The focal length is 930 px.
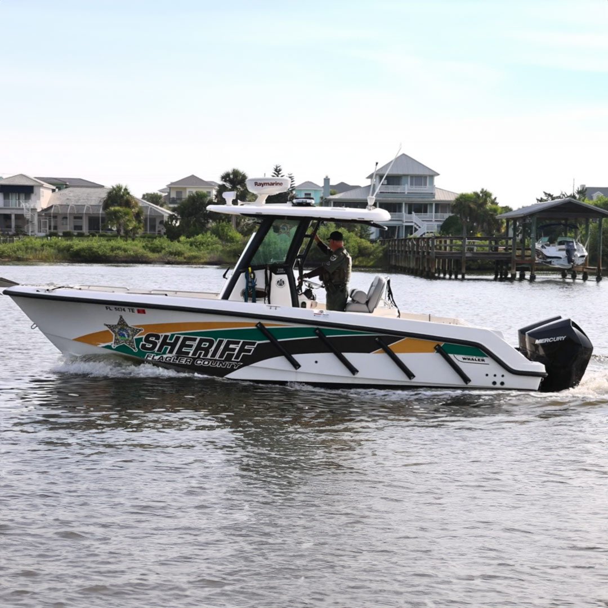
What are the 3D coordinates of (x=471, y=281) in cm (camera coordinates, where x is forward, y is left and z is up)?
(5497, -986, 131)

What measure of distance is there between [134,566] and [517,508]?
3.22 metres

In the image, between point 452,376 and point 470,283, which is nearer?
point 452,376

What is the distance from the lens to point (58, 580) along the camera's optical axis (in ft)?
19.6

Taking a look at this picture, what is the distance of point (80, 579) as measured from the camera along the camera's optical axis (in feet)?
19.7

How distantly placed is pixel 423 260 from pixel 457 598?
175 ft

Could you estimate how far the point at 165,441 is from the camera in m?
9.66

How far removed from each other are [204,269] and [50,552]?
184 ft

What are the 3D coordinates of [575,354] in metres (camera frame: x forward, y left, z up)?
(12.23, -3.55, -0.67)

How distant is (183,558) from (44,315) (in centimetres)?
713

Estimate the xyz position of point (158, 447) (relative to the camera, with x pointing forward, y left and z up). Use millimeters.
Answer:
(9359, 1458, -1441)

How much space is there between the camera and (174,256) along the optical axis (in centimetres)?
7119

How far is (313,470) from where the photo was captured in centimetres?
868

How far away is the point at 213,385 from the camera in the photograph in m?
12.6

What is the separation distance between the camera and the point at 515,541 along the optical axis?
22.5 ft

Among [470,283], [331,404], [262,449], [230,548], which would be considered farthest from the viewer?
[470,283]

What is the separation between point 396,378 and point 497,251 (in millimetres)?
45816

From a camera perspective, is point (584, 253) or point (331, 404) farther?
point (584, 253)

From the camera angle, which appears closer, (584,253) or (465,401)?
(465,401)

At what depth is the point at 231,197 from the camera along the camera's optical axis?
41.6 feet

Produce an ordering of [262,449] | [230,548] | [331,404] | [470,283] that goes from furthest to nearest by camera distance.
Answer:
[470,283]
[331,404]
[262,449]
[230,548]

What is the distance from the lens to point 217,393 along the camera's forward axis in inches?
482

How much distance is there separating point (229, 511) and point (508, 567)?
2.23 meters
